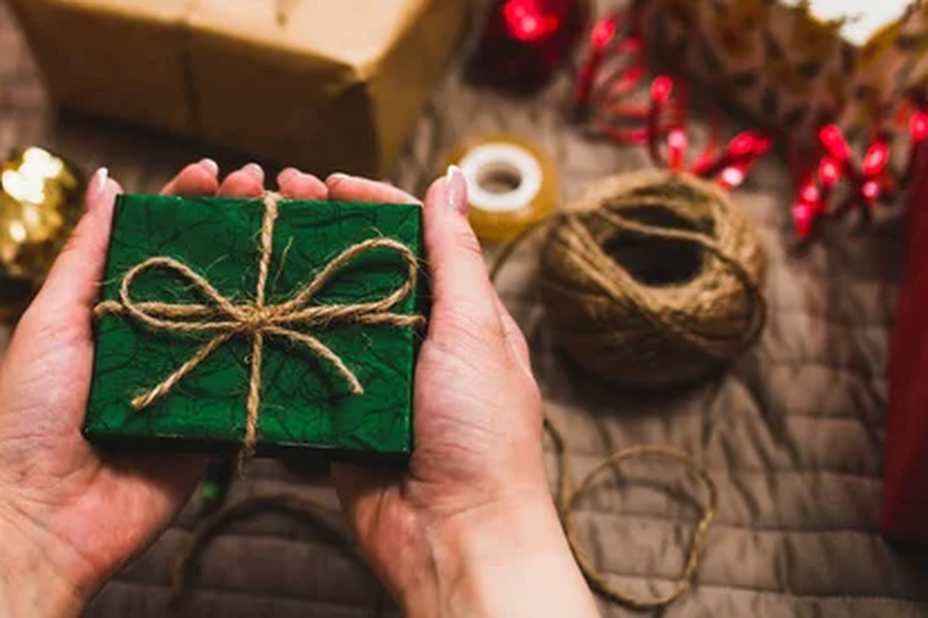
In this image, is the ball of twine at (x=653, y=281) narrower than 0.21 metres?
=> yep
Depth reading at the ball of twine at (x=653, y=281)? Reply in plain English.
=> Seen from the camera, the ball of twine at (x=653, y=281) lies at a depth of 0.779 metres.
